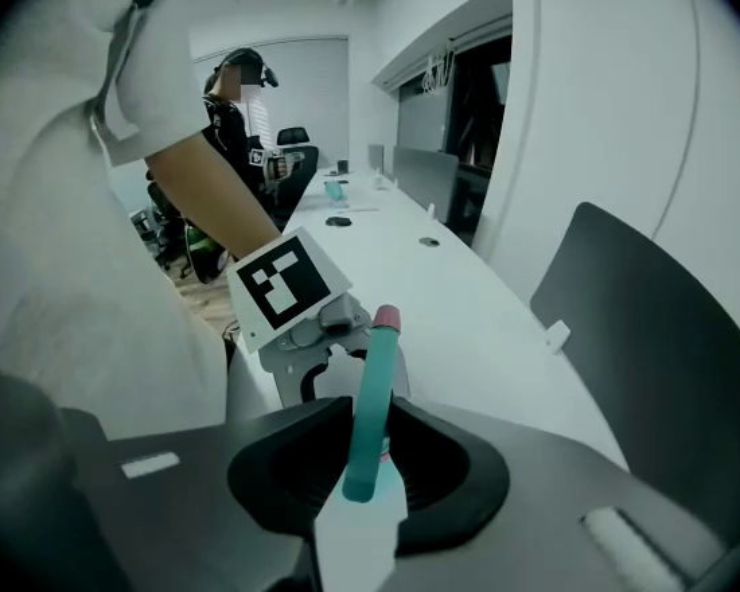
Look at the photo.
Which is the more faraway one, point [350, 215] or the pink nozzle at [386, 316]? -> point [350, 215]
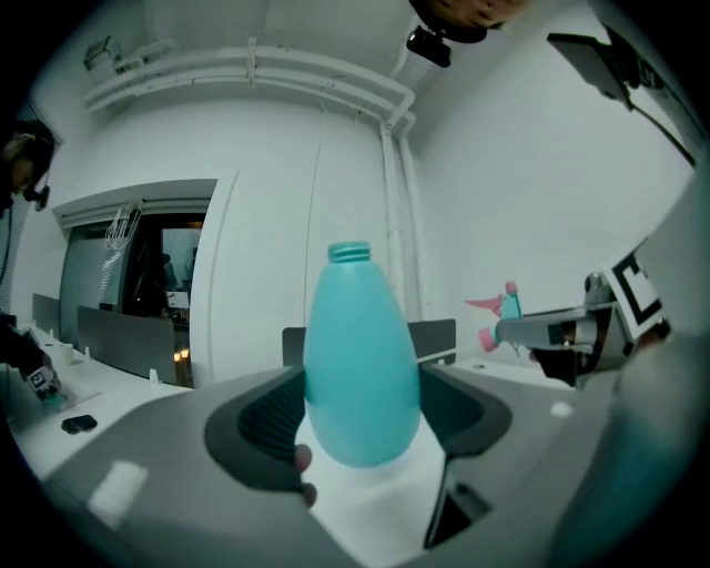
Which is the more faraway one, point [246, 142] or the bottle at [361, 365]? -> point [246, 142]
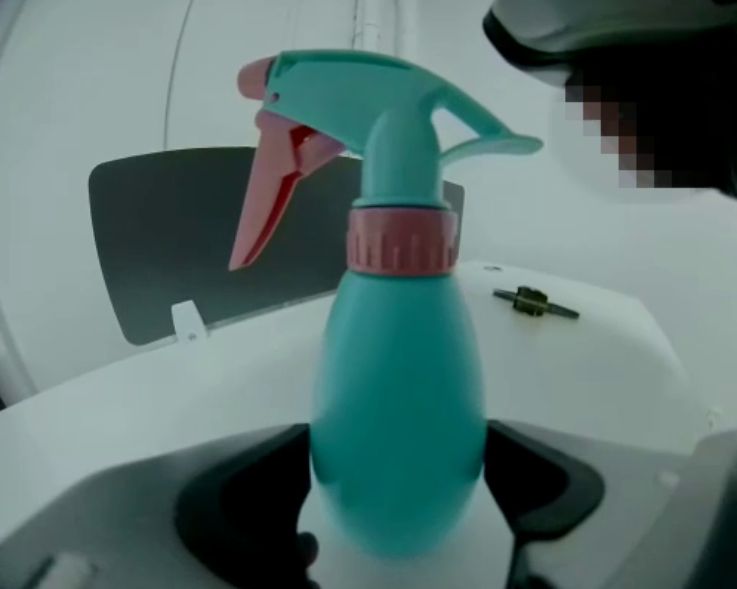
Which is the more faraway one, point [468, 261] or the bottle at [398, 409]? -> point [468, 261]
